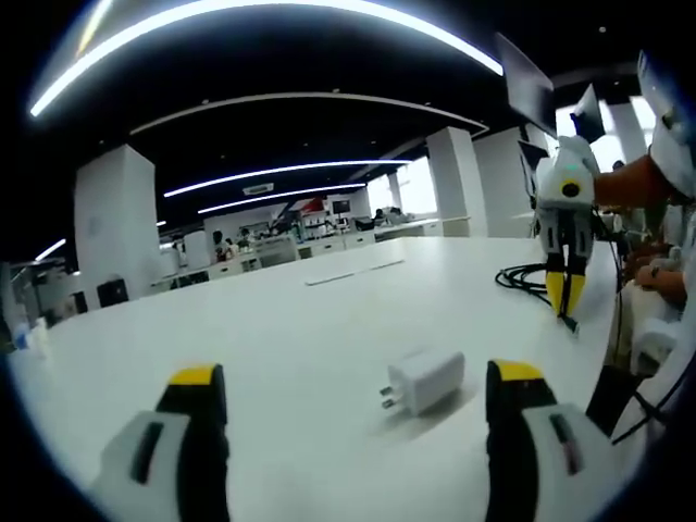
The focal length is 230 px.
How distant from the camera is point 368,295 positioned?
0.432 metres

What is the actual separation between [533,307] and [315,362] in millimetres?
282

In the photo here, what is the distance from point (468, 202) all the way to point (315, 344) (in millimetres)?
4576

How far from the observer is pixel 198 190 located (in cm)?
442.8

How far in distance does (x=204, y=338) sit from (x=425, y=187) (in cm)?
593.5

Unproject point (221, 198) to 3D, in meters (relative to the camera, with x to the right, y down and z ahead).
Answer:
(-3.406, -1.608, 5.129)

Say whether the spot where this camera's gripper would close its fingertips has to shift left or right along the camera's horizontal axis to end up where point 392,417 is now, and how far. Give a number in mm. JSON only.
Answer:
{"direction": "right", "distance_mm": 31}

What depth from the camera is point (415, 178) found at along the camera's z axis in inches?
221.14

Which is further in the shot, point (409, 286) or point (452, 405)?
point (409, 286)

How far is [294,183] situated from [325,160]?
107.2cm

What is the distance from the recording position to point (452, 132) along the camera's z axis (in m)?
3.844

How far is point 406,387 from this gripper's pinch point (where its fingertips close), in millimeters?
51

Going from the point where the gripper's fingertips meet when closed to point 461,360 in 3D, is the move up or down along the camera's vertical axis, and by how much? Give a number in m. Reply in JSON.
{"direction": "down", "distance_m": 0.020}

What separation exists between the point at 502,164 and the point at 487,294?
554.5 centimetres

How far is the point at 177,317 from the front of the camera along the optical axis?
1.511ft

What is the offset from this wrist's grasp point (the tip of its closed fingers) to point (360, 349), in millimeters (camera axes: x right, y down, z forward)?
(12, 50, 119)

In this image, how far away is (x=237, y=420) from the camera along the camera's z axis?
0.140 m

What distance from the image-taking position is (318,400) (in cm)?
16.7

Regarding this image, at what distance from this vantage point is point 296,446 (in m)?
0.116

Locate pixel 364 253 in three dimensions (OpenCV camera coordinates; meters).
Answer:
(0.056, -0.027, 0.997)

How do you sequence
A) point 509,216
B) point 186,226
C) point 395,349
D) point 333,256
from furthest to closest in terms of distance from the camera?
point 186,226 > point 509,216 > point 333,256 > point 395,349

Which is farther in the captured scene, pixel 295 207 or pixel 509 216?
pixel 295 207

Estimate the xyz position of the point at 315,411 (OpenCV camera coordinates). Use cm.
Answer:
(-2.9, 12.1, 15.3)

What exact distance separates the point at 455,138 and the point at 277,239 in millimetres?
4032

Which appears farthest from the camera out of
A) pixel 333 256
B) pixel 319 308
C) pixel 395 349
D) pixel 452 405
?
pixel 333 256

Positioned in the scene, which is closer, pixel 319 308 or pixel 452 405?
pixel 452 405

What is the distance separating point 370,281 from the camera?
0.534 metres
